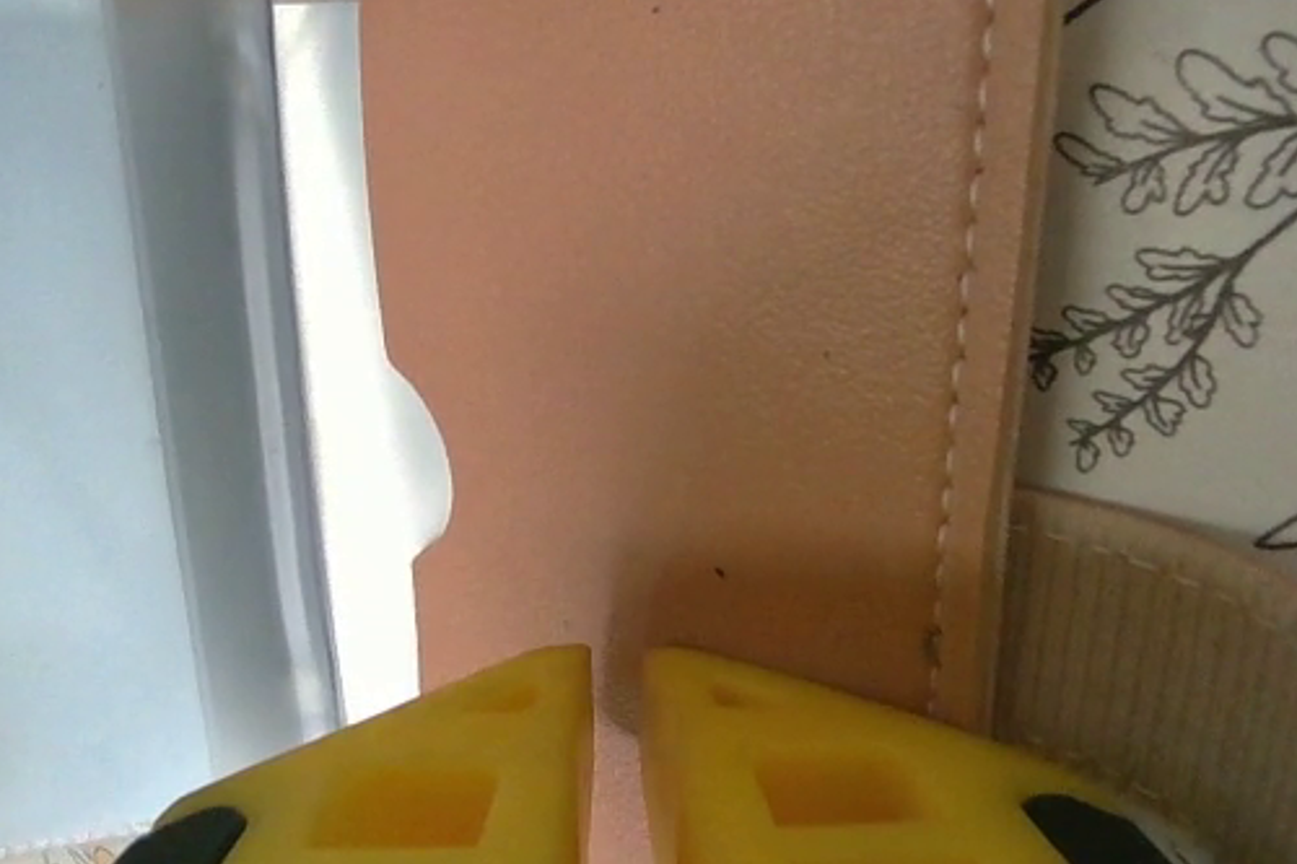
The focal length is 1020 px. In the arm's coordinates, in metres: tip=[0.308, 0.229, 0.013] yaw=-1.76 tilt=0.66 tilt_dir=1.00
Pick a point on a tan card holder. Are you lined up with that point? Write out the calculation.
Tan card holder: at (706, 138)
Where the gripper would land, going straight down: (632, 694)
Offset right in the image ~ 0.010 m
Offset up in the image ~ 0.051 m
Image right, in the arm's axes = (cos(yaw), sin(yaw)) = (cos(-1.76), sin(-1.76)) = (-0.188, -0.982)
Image up, in the arm's axes = (-sin(yaw), cos(yaw)) = (0.982, -0.188)
Move = offset right * image right + offset up * image up = 0.010 * (-0.188, -0.982) + 0.051 * (0.982, -0.188) = (0.048, -0.019) m
Goal = tip + move = (0.308, 0.229) + (0.048, -0.019) = (0.356, 0.210) m
Distance to move = sqrt(0.048**2 + (-0.019)**2) = 0.052 m
Lined up (within 0.02 m)? 0.052 >= 0.02, so no
